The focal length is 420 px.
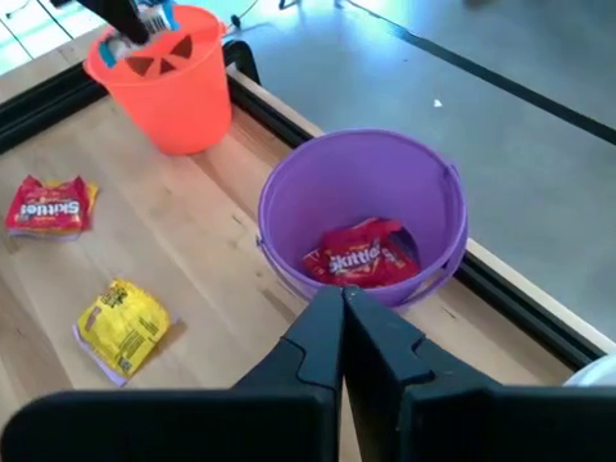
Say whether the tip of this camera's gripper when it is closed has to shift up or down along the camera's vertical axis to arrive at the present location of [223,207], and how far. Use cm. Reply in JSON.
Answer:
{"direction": "up", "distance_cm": 4.5}

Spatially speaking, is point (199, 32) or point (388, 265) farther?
point (199, 32)

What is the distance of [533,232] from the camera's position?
135.7cm

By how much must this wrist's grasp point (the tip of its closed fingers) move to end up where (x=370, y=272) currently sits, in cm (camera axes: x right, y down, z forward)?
(4.4, 1.8, 25.3)

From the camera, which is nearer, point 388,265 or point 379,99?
point 388,265

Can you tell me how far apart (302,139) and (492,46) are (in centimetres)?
183.1

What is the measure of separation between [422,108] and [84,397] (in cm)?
185.5

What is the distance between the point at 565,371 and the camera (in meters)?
0.33

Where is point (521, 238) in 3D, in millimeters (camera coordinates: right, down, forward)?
(695, 23, 1353)

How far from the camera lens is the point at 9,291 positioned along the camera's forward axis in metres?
0.42

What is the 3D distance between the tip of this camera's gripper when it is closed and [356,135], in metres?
0.25

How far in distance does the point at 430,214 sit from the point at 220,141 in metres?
0.29

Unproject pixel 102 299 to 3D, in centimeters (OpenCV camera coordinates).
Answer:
(-18.9, 6.3, 38.0)

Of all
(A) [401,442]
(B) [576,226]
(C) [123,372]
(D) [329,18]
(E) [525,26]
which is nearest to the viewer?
(A) [401,442]

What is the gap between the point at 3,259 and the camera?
447 millimetres

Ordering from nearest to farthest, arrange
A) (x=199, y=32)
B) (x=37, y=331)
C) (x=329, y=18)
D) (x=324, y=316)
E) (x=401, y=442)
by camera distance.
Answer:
(x=401, y=442)
(x=324, y=316)
(x=37, y=331)
(x=199, y=32)
(x=329, y=18)

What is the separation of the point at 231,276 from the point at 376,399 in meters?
0.35

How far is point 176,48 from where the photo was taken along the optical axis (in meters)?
0.52

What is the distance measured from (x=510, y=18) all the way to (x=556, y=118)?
72.0 centimetres

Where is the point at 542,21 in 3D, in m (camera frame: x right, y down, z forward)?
(1.125, -1.008, 1.988)

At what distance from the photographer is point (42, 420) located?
1.35 inches

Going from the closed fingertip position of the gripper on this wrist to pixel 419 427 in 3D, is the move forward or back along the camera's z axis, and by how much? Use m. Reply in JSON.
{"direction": "back", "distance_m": 0.056}

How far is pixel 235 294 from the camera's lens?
1.301 feet

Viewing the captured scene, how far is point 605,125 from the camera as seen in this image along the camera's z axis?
5.184 ft

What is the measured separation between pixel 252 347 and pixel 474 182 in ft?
4.36

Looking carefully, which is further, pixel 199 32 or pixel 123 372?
pixel 199 32

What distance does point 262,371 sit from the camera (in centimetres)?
6.3
